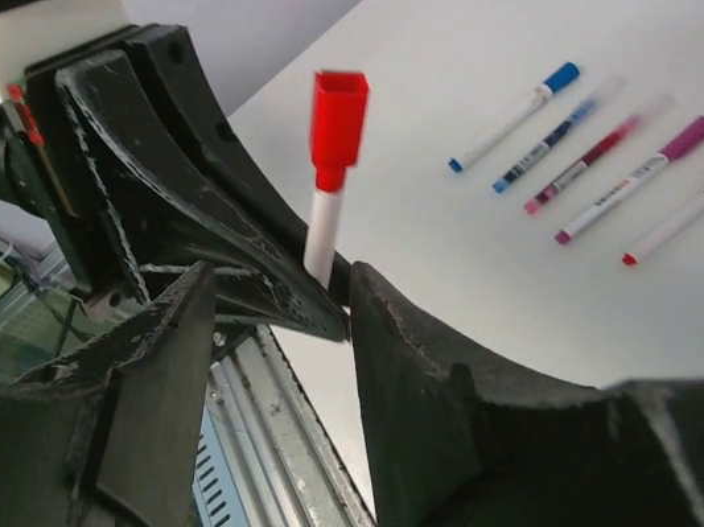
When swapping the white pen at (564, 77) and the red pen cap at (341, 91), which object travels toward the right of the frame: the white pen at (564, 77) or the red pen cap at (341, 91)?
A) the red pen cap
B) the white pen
A) the red pen cap
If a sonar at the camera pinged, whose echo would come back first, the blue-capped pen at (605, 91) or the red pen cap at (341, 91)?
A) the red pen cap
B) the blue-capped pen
A) the red pen cap
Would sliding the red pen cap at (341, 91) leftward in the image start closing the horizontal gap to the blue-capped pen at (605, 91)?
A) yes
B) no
B) no
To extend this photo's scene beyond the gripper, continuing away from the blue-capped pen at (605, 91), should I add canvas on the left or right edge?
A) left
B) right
A) left
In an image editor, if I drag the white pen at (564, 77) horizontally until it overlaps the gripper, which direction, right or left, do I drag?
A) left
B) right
A) left
